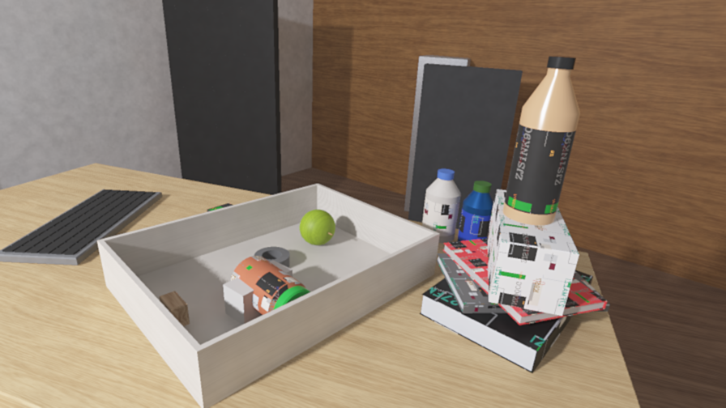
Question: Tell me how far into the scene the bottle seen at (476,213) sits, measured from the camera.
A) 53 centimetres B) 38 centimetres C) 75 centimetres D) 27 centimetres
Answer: C) 75 centimetres

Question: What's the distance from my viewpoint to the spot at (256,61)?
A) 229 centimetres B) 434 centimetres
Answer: A) 229 centimetres

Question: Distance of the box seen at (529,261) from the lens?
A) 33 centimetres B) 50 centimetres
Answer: B) 50 centimetres

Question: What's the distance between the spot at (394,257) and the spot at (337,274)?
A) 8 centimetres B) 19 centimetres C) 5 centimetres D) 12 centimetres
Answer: D) 12 centimetres

